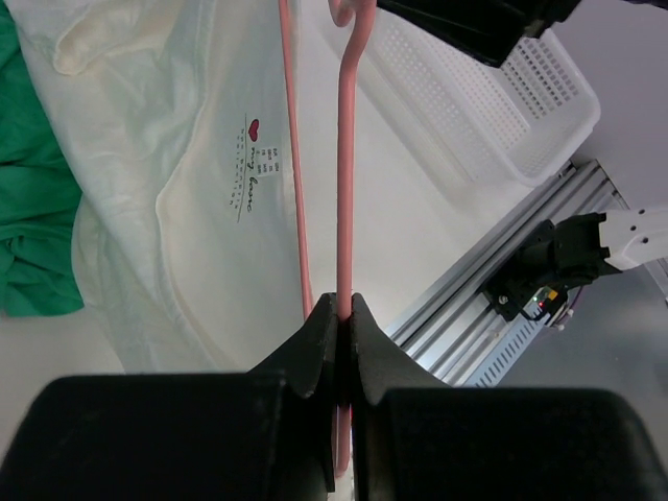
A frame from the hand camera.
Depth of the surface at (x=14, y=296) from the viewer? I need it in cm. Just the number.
36.7
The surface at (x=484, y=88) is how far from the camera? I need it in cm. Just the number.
70.5
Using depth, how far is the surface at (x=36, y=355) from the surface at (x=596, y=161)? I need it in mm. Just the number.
921
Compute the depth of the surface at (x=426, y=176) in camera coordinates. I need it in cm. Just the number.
61.1
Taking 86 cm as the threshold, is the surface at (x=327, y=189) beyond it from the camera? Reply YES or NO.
NO
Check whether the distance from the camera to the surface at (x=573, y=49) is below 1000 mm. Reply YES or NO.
YES
